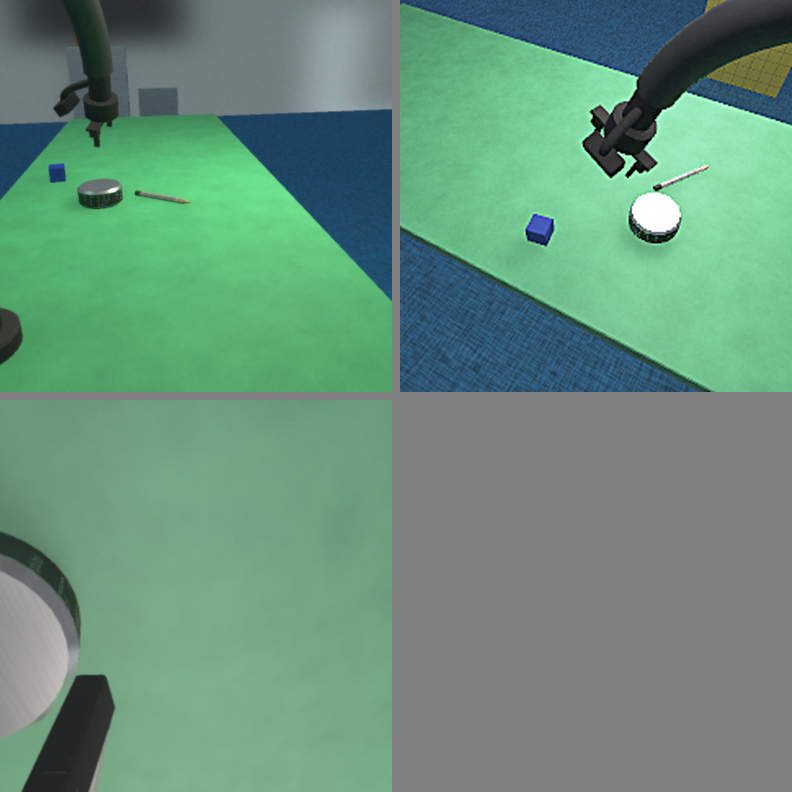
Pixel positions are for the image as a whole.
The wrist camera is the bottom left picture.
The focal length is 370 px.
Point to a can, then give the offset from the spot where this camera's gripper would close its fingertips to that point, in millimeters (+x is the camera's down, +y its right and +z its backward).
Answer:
(9, 636), offset (-5, -85, -59)

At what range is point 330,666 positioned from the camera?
0.232 metres

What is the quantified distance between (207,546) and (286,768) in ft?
0.582

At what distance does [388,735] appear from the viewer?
0.906 ft

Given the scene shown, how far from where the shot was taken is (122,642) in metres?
0.188

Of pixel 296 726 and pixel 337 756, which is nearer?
pixel 296 726

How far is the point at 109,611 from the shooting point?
180 millimetres

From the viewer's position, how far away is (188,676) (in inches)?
8.13

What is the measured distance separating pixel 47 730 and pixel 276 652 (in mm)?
133

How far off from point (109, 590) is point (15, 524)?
48 millimetres

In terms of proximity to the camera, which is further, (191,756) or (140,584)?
(191,756)

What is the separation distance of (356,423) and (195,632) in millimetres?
133

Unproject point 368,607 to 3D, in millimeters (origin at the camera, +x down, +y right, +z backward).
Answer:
(7, 108, -222)

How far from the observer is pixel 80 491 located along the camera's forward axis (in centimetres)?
15.7

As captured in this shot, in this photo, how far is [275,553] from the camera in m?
0.191

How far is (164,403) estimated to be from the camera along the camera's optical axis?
15.2 cm

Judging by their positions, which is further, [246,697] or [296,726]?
[296,726]

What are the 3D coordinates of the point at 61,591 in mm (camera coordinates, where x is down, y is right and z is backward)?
(-2, -52, -146)
